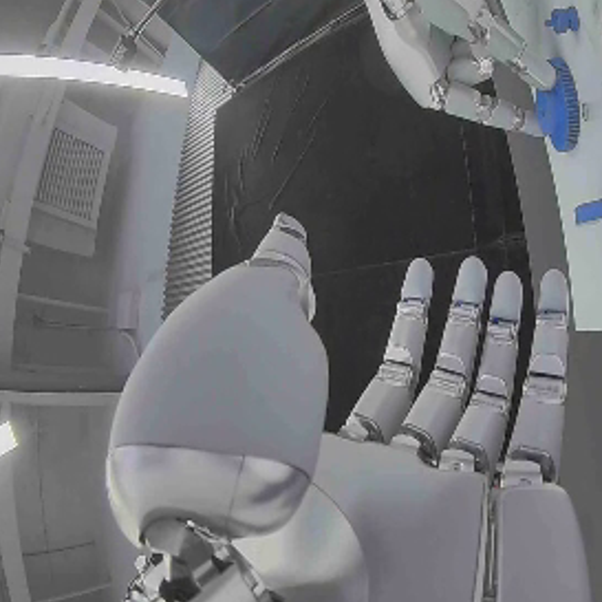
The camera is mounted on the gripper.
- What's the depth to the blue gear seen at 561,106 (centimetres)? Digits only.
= 13.6
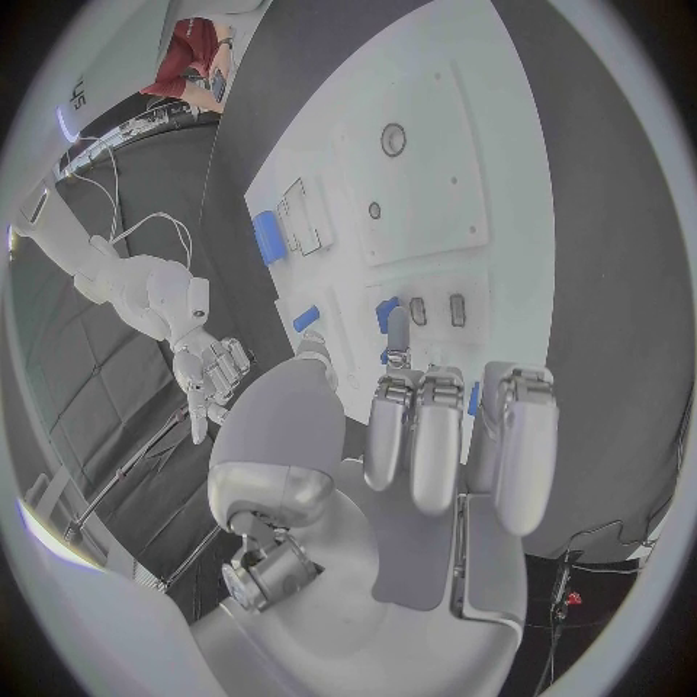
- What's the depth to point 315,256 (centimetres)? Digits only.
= 23.4
